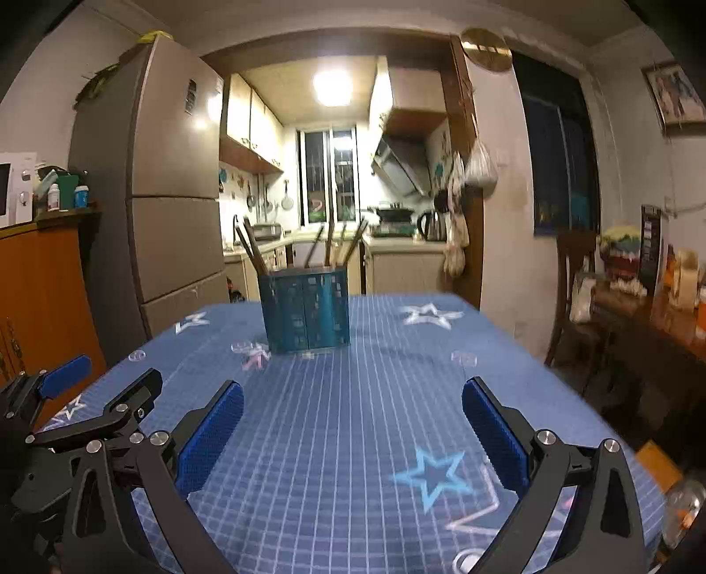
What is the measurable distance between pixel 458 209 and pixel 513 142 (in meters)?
0.544

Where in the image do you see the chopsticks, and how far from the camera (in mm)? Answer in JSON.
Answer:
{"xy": [253, 249], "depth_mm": 397}

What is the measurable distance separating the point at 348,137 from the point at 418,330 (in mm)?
3463

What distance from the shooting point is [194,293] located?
0.966 metres

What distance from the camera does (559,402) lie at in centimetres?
25.4

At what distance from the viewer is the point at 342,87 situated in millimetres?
2055

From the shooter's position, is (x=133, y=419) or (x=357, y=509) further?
(x=357, y=509)

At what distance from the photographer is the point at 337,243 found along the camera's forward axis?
2.985 meters

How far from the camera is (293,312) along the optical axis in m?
0.436

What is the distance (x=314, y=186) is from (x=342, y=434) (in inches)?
139.44

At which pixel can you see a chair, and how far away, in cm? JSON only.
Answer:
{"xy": [563, 293], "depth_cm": 130.8}

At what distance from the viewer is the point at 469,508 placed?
155 millimetres

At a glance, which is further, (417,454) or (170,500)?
(417,454)

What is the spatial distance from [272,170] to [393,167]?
5.027ft

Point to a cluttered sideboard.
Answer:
(652, 309)

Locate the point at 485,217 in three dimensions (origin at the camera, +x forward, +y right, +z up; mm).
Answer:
(1247, 692, 432)

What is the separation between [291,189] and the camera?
3.233 meters

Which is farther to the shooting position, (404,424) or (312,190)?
(312,190)

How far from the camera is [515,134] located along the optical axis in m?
1.113

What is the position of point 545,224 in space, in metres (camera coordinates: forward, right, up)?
(1.295, 1.171, 0.463)
